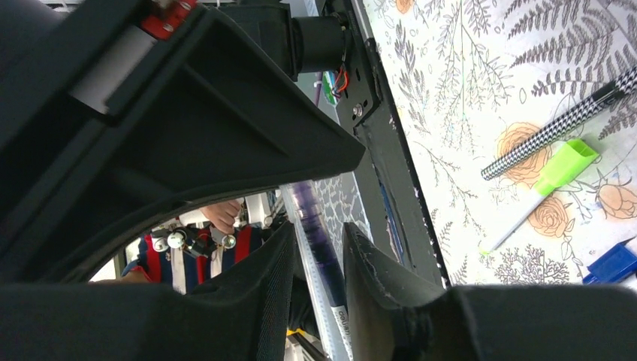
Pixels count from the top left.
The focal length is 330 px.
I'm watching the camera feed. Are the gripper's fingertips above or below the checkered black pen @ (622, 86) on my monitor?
below
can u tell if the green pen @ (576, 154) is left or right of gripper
right
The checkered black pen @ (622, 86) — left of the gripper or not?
no
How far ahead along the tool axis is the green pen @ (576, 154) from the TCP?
0.036 metres
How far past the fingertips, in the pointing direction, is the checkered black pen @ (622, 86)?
0.044 metres
